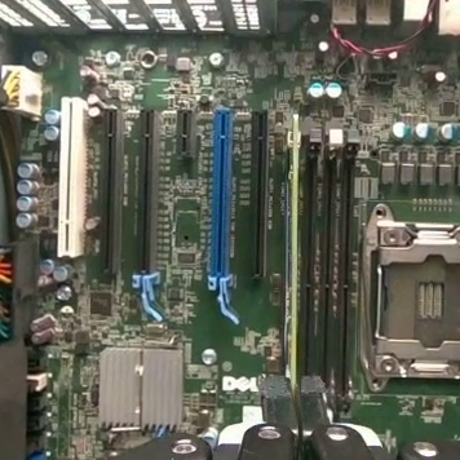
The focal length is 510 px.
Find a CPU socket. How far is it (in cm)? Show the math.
Pixel: (427, 296)
Opposite edges: (428, 378), (432, 223)
Size in the image = √((432 − 428)² + (378 − 223)²) = 155 px
True size ≈ 8.4 cm
Depth = focal length × true size / size in the image = 510 × 8.4 / 155 = 27.6 cm
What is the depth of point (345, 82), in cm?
28.2
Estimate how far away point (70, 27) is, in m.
0.28
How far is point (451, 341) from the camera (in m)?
0.28
